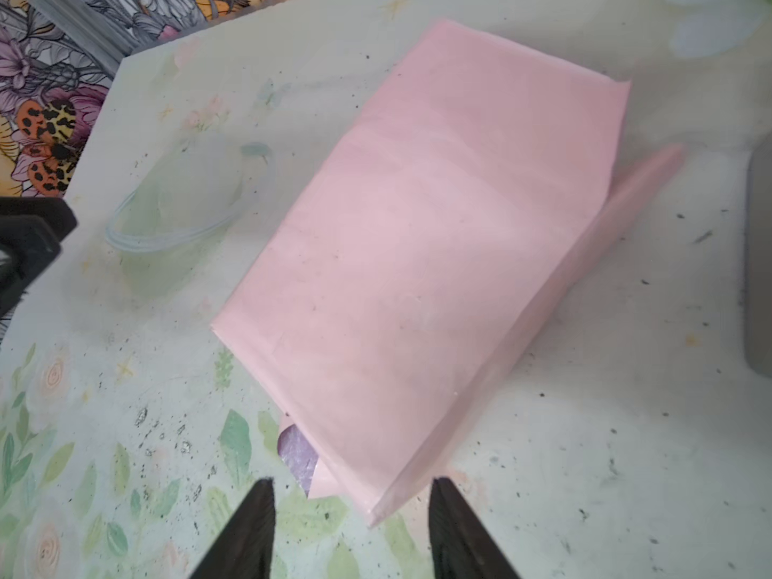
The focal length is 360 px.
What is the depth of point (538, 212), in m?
0.148
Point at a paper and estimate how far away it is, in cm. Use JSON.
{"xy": [402, 284], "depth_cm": 16.7}
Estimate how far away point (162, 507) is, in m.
0.297
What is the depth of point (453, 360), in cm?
14.8
